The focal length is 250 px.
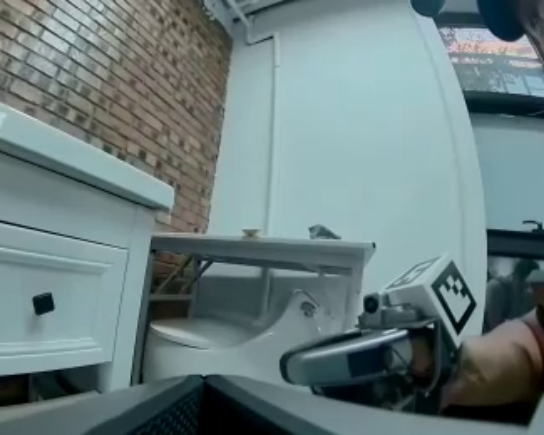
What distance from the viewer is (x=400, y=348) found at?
0.19 m

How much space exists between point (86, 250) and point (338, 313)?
70.5 centimetres

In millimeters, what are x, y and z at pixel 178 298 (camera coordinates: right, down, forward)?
(-403, 363, 1027)

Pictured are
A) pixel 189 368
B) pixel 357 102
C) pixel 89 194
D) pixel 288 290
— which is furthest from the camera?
pixel 357 102

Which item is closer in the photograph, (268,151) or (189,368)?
(189,368)

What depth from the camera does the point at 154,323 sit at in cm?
73.0

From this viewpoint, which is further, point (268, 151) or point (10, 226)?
point (268, 151)

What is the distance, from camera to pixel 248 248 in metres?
0.66

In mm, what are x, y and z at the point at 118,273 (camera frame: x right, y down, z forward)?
(-269, 99, 384)

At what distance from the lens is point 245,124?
1.51m

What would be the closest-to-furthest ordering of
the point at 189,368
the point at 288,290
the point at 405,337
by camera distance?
the point at 405,337, the point at 189,368, the point at 288,290

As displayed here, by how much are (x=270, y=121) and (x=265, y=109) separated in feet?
0.32

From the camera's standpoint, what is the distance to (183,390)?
80 mm

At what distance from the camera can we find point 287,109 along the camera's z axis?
1.46 m

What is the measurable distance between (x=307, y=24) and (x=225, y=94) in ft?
2.49

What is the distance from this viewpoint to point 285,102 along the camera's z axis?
1.47m

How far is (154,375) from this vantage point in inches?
25.33

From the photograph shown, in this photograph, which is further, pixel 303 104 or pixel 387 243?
pixel 303 104

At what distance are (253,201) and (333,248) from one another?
82.9 centimetres

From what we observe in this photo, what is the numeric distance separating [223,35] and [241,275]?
1.67m

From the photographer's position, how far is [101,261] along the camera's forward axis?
0.35m

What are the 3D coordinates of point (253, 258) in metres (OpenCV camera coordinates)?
(-0.049, 0.114, 0.704)

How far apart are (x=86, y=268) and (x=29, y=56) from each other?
0.79 metres
